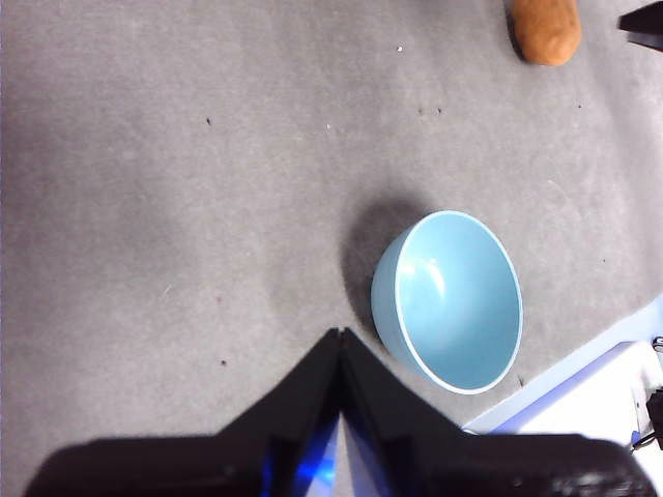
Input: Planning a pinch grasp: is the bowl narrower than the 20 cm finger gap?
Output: yes
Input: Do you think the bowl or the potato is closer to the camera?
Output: The bowl is nearer.
